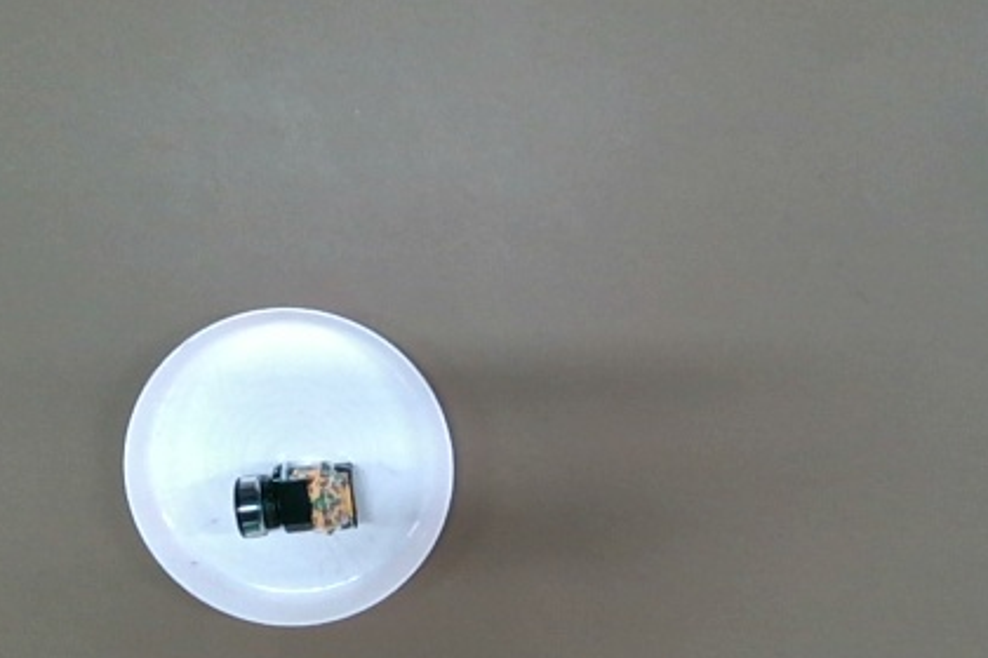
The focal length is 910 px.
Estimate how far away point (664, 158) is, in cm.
51.0
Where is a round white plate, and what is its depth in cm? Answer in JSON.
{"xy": [264, 388], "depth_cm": 51.9}
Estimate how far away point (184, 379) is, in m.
0.513
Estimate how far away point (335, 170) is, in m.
0.505
